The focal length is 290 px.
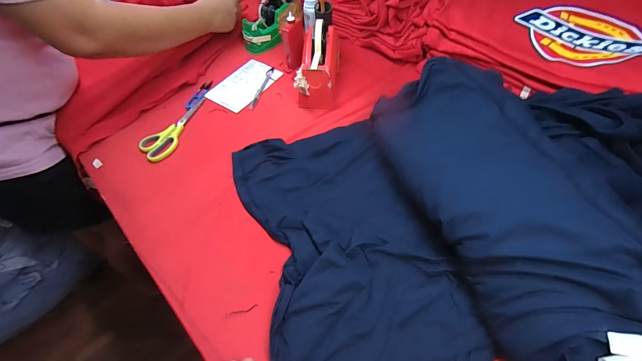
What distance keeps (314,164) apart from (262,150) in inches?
4.08

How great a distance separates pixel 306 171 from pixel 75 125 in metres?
0.489

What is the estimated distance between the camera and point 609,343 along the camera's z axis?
0.299 m

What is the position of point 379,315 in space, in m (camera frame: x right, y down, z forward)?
(0.077, 0.178, 0.385)

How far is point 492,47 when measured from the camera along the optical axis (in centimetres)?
57.2

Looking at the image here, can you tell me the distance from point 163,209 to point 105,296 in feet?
3.428

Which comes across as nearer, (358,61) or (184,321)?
(184,321)

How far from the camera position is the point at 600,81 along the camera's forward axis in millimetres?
490

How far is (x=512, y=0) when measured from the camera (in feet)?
1.910

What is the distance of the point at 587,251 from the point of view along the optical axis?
31.8cm

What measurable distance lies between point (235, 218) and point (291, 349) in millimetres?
226

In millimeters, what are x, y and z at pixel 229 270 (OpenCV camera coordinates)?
(-140, 137, 449)

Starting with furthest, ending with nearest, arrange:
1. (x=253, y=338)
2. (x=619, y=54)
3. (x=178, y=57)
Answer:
(x=178, y=57)
(x=619, y=54)
(x=253, y=338)

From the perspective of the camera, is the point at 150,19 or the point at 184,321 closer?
the point at 184,321

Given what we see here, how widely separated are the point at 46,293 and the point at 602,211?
158.7cm

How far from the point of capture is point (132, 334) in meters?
1.119

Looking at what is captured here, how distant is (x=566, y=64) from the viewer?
52.4 centimetres

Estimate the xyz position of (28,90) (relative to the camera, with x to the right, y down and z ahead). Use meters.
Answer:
(-0.572, -0.175, 0.571)

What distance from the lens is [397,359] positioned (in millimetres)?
362

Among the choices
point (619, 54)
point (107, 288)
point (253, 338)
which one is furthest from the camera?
point (107, 288)

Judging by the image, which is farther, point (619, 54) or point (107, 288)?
point (107, 288)

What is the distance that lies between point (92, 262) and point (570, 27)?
5.544 feet

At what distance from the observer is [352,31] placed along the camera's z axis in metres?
0.756
